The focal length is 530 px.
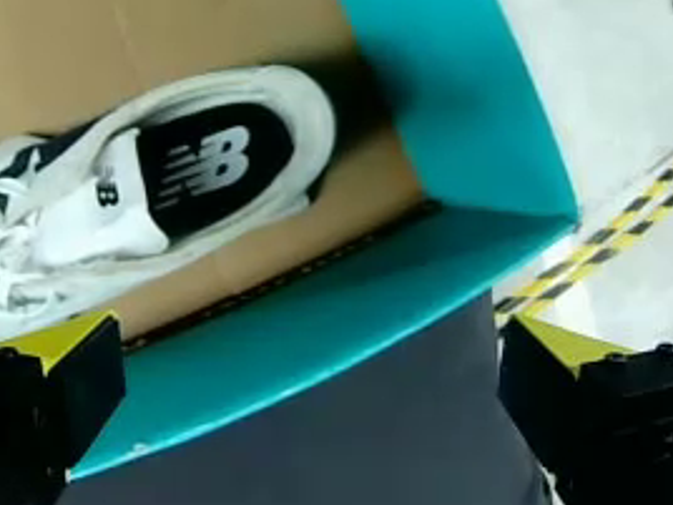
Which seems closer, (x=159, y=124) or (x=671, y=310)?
(x=159, y=124)

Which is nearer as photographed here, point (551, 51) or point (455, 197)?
point (455, 197)

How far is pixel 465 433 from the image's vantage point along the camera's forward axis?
397 millimetres

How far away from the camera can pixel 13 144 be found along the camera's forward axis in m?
0.247

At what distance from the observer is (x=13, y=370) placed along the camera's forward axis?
0.226 ft

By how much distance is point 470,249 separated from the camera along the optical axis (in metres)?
0.238

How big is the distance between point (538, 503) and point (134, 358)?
377mm

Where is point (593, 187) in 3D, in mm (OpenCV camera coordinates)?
(710, -151, 1340)

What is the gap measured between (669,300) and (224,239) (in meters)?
1.688

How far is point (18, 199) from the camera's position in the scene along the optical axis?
0.212 meters

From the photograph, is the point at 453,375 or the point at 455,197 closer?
the point at 455,197

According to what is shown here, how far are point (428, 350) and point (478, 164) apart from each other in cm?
16.1

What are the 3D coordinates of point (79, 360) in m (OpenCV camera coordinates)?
(-0.045, 0.021, 0.086)

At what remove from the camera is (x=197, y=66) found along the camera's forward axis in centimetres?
30.3

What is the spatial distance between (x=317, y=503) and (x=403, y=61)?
12.46 inches

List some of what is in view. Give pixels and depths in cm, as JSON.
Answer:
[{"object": "shoebox", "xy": [264, 335], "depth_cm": 24.7}]

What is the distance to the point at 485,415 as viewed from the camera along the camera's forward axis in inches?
15.74

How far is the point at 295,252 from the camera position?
1.085 ft
